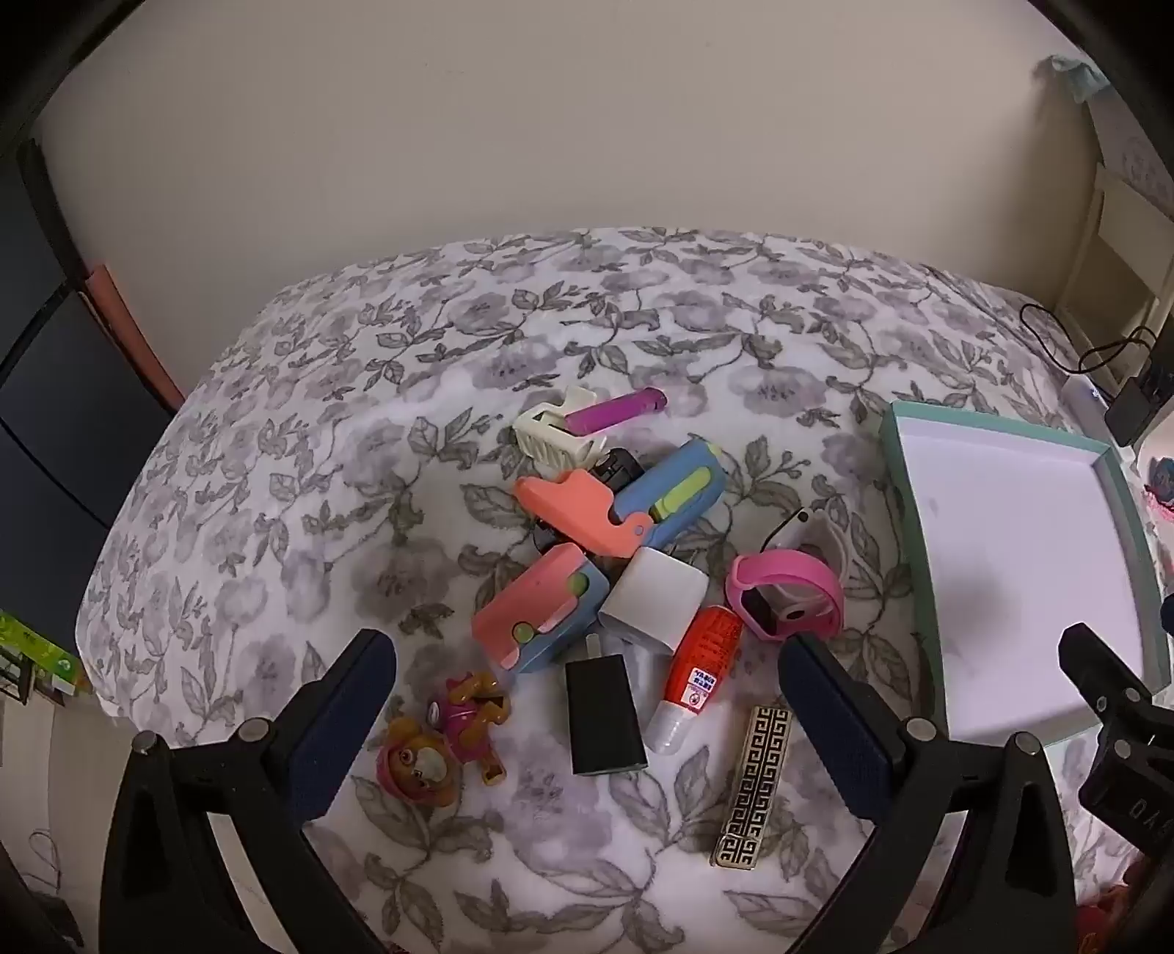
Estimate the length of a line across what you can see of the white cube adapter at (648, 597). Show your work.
Real size ≈ 4.0 cm
Edges: (618, 580), (690, 621)
Size in pixels = √((690 − 618)² + (621 − 580)²) = 83 px
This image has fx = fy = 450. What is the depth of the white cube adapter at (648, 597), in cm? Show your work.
Depth = focal length × real size ÷ size in pixels = 450 × 4.0 ÷ 83 = 21.7 cm
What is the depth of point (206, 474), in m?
0.369
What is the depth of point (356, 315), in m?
0.477
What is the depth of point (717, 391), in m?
0.313
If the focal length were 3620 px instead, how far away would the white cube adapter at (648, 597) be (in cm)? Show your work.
Depth = focal length × real size ÷ size in pixels = 3620 × 4.0 ÷ 83 = 174.5 cm
